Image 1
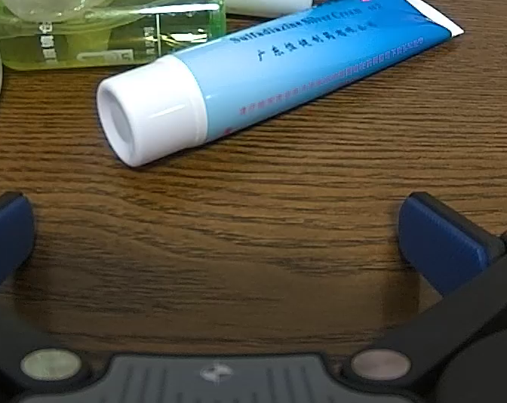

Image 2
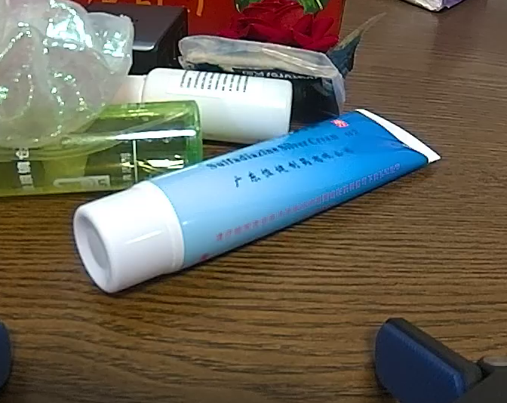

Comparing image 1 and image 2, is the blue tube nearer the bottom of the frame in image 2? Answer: yes
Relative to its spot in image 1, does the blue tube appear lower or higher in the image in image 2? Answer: lower
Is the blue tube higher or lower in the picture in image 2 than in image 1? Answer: lower
